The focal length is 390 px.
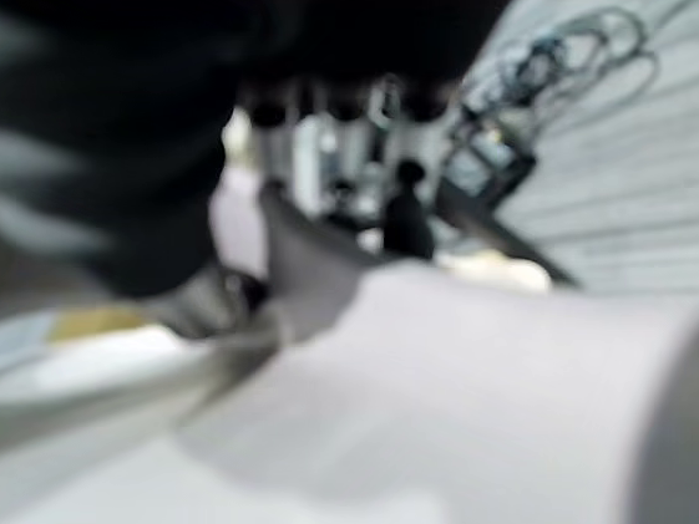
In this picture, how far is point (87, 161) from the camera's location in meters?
0.058

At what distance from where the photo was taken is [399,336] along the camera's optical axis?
3.76 inches

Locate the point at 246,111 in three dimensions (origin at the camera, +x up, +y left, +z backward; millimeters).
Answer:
(41, 28, -106)

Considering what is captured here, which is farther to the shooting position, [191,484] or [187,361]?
[187,361]

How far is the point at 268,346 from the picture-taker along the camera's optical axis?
4.93 inches

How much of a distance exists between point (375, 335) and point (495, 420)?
0.029m

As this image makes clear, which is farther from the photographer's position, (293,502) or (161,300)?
(161,300)

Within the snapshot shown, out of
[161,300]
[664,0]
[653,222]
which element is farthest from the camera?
[664,0]

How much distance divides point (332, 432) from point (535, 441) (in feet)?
0.129

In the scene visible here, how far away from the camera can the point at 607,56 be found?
2.846ft

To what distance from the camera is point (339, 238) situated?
0.100 m

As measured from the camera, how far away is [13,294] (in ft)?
0.332

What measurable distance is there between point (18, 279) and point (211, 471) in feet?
0.236

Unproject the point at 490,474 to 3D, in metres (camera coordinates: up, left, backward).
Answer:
(-0.036, -0.024, -0.069)

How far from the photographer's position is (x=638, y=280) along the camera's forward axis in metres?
0.639

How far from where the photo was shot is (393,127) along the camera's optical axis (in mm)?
115

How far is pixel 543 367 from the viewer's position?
76 mm

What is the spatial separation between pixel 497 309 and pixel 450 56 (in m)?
0.055

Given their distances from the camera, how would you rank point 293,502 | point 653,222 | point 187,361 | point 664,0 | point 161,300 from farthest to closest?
point 664,0, point 653,222, point 187,361, point 161,300, point 293,502

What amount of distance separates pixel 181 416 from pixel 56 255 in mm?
57

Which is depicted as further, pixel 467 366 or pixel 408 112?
pixel 408 112

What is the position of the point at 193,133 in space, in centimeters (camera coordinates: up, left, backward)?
(2.1, 2.6, -6.4)

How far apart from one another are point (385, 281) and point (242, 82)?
0.058 metres
